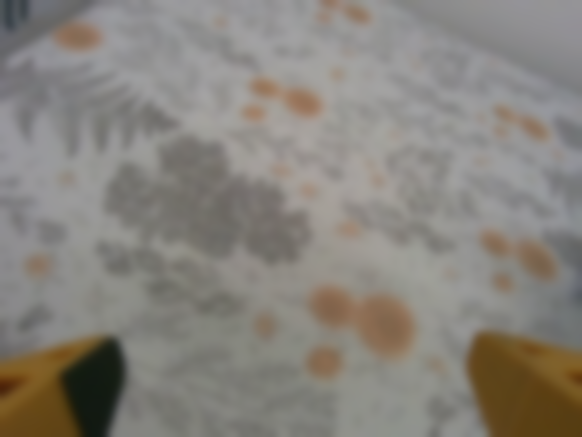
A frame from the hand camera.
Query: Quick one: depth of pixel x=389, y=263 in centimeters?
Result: 28.4 centimetres
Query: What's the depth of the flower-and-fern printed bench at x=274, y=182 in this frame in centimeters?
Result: 29.6 centimetres
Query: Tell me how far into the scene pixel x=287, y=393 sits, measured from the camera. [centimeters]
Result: 21.9 centimetres
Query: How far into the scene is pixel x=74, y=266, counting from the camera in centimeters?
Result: 22.6 centimetres
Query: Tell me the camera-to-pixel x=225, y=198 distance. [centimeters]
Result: 27.8 centimetres
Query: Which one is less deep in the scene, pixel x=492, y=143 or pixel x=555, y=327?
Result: pixel x=555, y=327
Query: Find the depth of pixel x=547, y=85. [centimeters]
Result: 49.2 centimetres
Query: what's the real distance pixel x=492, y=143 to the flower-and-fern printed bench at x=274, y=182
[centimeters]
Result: 26.4 centimetres
